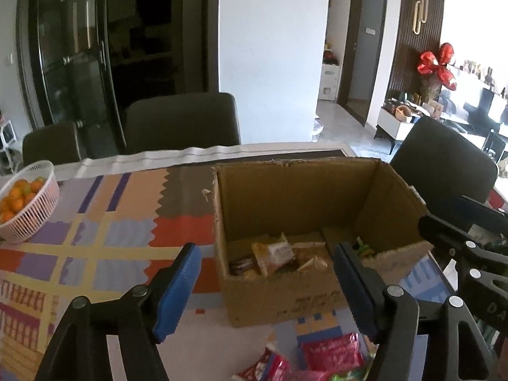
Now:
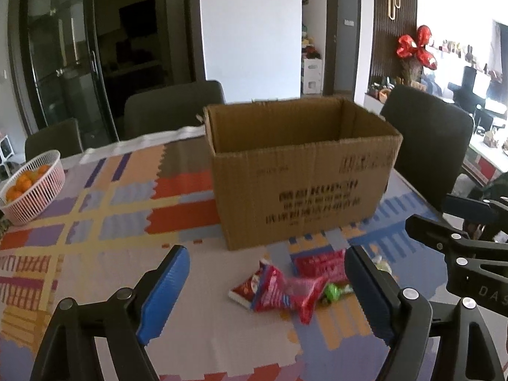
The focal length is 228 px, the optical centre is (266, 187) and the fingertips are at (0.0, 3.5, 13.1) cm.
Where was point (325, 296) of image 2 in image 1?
out of view
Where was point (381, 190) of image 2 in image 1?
[405, 275]
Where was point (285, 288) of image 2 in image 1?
[289, 378]
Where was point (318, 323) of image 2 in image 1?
out of view
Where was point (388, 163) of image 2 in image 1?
[418, 260]
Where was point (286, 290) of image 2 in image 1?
out of view
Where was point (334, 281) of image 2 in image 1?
[338, 372]
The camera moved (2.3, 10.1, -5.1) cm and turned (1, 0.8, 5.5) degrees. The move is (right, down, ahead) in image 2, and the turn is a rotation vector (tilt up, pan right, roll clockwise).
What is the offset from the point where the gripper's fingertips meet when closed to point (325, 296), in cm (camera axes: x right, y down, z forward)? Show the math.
In image 1: out of view, so can't triangulate
Estimated depth ≈ 22.2 cm
Right of the camera ≈ 6.4 cm
Down from the camera ≈ 11.8 cm
Offset = (right, down, depth) - fingertips = (6.4, 11.8, 22.2) - (0.0, 3.5, 13.1) = (6.4, 8.3, 9.1) cm
Between the fingers? no
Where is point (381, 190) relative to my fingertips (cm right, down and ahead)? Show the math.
In image 1: (405, 275)
Lens distortion: too large to triangulate
Estimated depth ≈ 29.2 cm
Right of the camera ≈ 16.1 cm
Down from the camera ≈ 0.5 cm
Offset = (right, down, depth) - fingertips = (16.1, 0.5, 29.2) - (0.0, 3.5, 13.1) = (16.1, -3.0, 16.1) cm
Between the fingers? no
